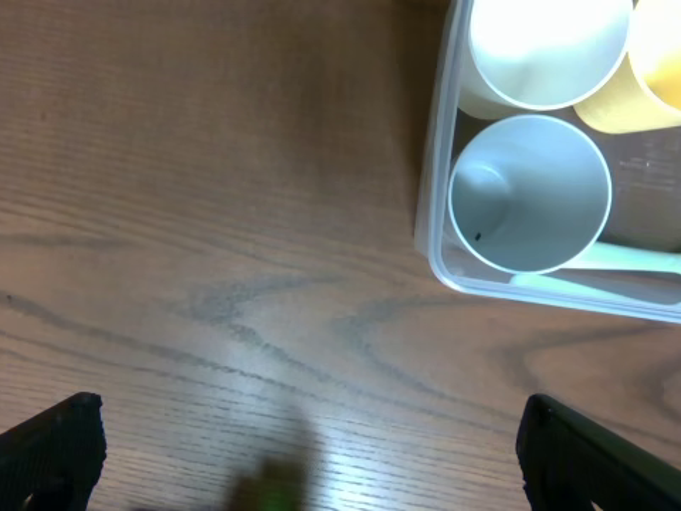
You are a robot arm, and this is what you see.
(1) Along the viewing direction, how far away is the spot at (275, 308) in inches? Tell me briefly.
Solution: Roughly 12.2 inches.
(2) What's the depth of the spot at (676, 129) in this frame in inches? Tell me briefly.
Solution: Depth: 12.3 inches.
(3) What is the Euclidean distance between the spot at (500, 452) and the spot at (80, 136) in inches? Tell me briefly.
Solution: I'd say 14.1 inches.
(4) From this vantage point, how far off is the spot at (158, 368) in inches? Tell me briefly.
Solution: That's 12.2 inches.
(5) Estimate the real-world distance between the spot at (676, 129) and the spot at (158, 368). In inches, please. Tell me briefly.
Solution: It's about 14.8 inches.
